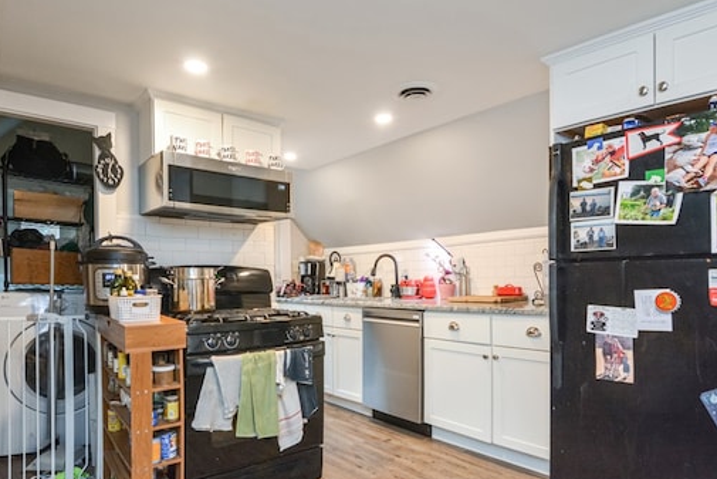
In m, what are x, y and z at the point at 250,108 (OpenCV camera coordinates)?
(-0.72, -0.86, 2.99)

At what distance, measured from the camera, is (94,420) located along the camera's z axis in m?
2.44

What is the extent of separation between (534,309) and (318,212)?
2.61m

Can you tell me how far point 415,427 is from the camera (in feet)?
10.2

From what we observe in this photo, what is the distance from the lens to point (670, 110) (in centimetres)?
210

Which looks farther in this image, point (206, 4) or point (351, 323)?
point (351, 323)

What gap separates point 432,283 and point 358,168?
3.97 feet

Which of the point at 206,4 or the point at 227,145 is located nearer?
the point at 206,4

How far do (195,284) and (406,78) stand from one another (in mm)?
1661

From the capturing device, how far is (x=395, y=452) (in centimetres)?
276

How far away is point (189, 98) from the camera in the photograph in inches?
110

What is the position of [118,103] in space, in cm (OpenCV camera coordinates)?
(-155, -88, 287)

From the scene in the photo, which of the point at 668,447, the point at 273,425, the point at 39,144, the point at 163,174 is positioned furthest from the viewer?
the point at 39,144

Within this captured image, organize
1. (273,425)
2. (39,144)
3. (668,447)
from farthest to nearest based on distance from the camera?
(39,144) → (273,425) → (668,447)

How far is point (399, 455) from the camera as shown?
272 centimetres

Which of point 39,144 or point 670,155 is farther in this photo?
point 39,144

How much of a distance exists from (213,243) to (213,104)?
98cm

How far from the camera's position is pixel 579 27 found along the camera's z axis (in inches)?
83.2

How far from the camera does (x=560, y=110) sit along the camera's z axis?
2316 millimetres

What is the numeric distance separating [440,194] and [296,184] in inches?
65.6

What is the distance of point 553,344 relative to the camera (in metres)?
1.95

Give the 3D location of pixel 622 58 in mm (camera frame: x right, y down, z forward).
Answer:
(1179, -805, 2143)

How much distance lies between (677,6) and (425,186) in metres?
1.94
